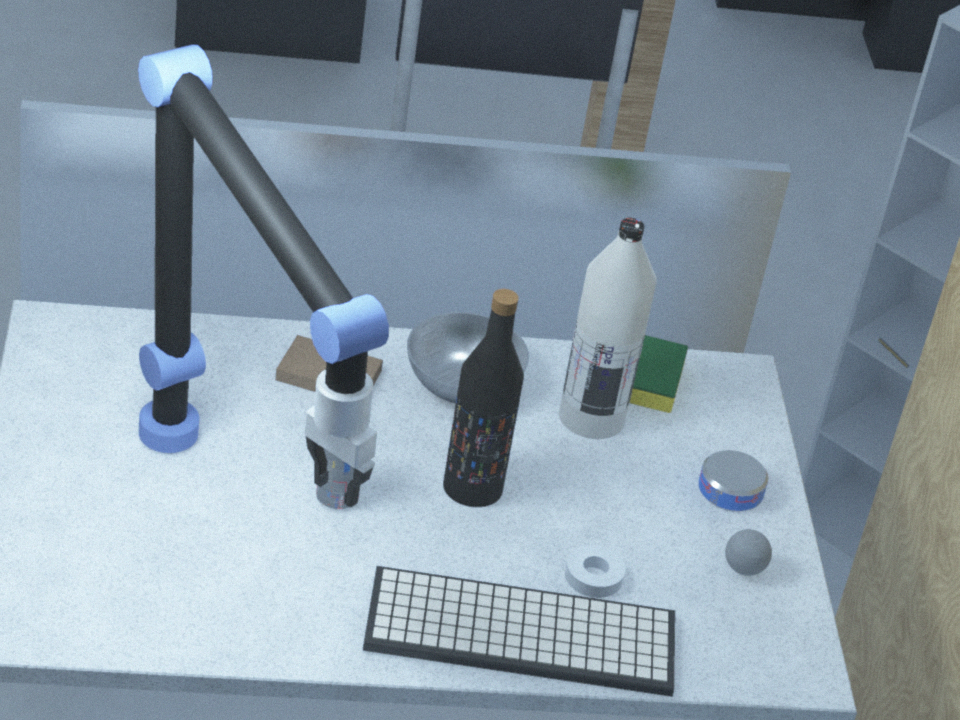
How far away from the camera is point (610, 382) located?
110.34 inches

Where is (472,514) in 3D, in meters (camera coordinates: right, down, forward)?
(-0.009, 0.190, 2.721)

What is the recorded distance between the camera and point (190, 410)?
2.750 meters

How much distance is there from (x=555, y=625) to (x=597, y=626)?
0.049 meters

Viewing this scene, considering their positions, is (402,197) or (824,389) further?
(824,389)

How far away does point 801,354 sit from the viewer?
14.890 ft

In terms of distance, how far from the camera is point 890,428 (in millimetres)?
4033

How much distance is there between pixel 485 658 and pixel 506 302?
0.410 metres

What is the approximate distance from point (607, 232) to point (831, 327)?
5.277ft

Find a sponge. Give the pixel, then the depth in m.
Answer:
(658,374), 2.931 m

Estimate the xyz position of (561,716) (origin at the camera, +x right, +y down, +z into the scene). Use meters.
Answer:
(0.136, 0.594, 3.683)

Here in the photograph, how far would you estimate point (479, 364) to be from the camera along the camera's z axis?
8.572 feet

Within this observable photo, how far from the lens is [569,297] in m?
3.189

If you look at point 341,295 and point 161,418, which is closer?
point 341,295

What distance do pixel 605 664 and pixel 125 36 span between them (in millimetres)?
3001

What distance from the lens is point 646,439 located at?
113.19 inches

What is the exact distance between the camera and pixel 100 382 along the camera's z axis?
2823 millimetres

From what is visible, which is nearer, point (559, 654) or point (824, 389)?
point (559, 654)
